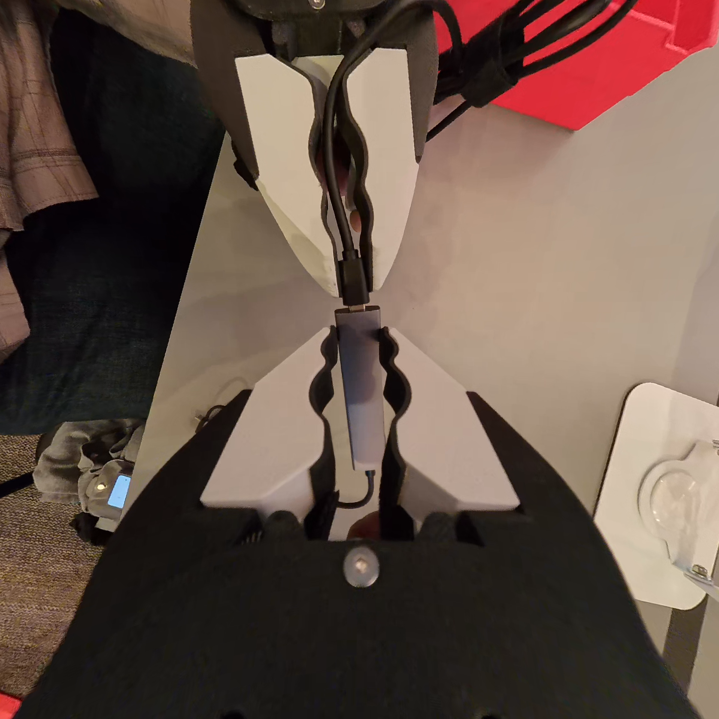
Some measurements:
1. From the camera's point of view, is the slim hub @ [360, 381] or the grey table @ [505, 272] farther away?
grey table
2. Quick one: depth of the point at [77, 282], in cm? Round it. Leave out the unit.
27
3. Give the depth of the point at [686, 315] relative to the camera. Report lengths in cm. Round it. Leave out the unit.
34
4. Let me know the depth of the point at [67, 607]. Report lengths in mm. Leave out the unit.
851
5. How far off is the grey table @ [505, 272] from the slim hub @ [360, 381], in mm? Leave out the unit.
226
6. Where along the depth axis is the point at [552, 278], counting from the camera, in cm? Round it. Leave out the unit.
31
